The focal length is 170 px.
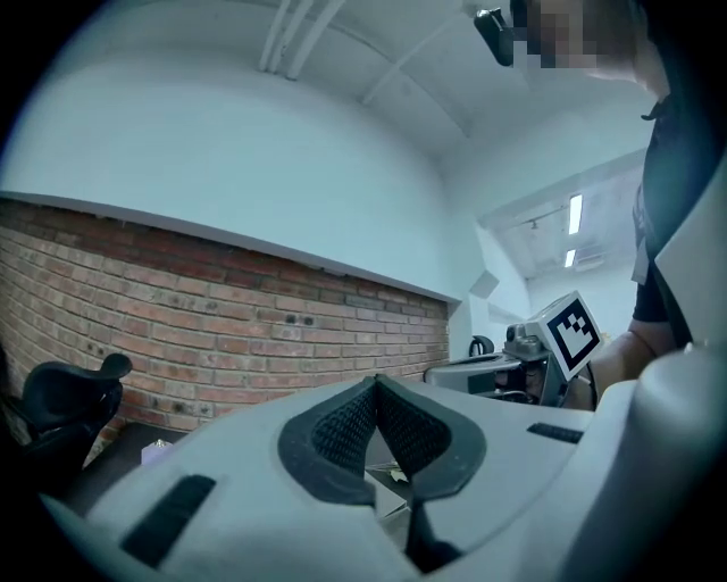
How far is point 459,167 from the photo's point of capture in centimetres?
143.1

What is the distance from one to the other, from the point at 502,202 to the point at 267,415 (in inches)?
67.40

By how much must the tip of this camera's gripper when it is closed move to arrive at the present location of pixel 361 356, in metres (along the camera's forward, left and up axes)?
(0.644, 0.036, -0.241)

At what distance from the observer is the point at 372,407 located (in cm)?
9.5

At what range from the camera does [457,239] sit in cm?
126.9

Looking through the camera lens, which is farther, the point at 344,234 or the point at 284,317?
the point at 344,234

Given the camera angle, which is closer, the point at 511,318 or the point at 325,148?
the point at 325,148

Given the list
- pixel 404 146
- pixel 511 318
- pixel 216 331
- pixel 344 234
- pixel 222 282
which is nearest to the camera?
pixel 216 331

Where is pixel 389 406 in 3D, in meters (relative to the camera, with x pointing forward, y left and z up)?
(0.089, -0.012, -0.067)

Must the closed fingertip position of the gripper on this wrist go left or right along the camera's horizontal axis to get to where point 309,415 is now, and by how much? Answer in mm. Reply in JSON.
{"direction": "left", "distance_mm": 33}

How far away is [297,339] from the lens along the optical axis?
0.606m

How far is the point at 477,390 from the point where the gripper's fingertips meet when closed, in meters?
0.112

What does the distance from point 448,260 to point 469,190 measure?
827 mm

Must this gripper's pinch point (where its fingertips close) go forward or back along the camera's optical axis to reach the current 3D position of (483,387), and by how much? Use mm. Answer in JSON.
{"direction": "forward", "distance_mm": 26}

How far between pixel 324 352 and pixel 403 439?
638mm

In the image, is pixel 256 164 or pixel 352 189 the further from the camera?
pixel 352 189

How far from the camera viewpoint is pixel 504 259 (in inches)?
100.55

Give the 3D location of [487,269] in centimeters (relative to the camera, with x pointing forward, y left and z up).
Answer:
(108.1, -85.8, 15.7)

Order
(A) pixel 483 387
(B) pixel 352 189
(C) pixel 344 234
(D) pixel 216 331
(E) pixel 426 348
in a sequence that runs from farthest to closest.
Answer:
1. (E) pixel 426 348
2. (B) pixel 352 189
3. (C) pixel 344 234
4. (D) pixel 216 331
5. (A) pixel 483 387

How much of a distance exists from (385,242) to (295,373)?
688mm

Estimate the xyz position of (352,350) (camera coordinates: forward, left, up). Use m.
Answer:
(0.733, 0.067, -0.260)

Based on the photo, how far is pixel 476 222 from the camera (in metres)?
1.211

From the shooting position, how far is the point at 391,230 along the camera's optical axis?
2.822 ft

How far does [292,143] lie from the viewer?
0.603m

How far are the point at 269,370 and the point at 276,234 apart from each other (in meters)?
0.464

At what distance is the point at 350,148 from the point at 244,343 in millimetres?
1103

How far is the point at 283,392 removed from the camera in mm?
528
